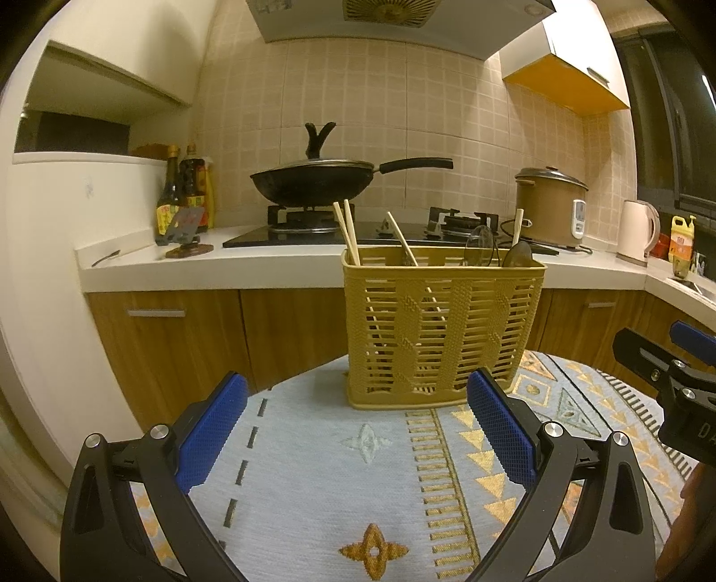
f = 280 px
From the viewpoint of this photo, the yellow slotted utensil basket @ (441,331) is 8.9 in away.
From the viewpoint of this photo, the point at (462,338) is 9.0 in away.
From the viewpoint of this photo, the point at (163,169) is 25.3 in away.
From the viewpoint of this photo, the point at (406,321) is 8.7 in away.
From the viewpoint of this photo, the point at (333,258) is 15.5 in away.
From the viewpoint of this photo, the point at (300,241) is 18.8 in away.
